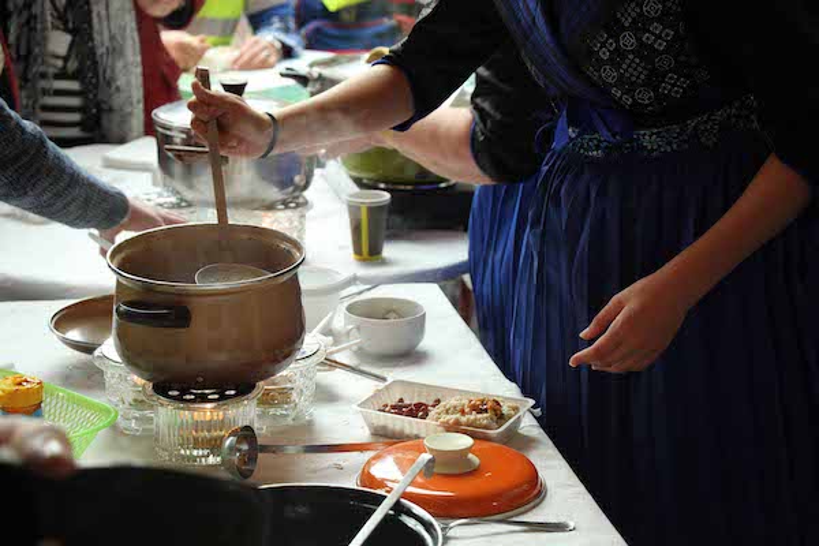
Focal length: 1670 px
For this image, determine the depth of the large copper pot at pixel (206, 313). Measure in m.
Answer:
1.802
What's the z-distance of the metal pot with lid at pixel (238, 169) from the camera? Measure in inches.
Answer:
105.5
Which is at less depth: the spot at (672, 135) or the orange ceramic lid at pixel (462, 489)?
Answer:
orange ceramic lid at pixel (462, 489)
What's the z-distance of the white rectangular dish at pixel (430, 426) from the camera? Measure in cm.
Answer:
202.1
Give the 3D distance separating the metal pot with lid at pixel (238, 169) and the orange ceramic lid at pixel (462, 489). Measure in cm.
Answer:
98.5
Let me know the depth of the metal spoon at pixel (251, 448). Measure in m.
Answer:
1.925
